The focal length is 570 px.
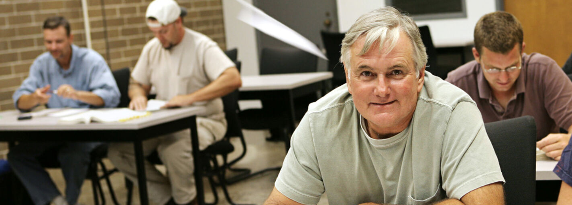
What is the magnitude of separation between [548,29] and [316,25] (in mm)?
2943

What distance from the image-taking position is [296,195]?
1.41 m

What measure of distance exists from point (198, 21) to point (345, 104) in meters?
5.32

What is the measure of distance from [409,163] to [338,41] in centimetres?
301

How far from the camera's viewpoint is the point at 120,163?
3.42 meters

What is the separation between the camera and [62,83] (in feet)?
11.9

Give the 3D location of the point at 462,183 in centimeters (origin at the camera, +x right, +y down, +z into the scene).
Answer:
(39, 18, 125)

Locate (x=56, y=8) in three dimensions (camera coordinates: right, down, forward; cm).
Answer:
(-201, -82, 495)

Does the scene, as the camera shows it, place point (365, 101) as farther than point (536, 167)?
No

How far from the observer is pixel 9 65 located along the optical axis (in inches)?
178

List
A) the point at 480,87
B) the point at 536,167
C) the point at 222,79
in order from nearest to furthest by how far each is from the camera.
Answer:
the point at 536,167
the point at 480,87
the point at 222,79

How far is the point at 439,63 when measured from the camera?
5.38 m

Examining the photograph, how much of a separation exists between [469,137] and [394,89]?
0.65 feet

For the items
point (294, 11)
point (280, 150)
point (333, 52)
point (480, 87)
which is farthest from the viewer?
point (294, 11)

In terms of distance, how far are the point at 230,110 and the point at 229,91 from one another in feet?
0.66

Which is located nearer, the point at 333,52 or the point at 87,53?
the point at 87,53

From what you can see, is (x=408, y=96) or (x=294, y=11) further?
(x=294, y=11)

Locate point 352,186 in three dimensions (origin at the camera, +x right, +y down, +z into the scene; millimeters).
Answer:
(165, 210, 1402)

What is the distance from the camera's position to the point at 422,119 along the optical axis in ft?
4.33

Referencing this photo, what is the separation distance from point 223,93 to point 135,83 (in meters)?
0.66

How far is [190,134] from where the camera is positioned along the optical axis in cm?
319

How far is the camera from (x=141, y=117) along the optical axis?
9.61ft

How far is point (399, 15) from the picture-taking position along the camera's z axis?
4.24 ft
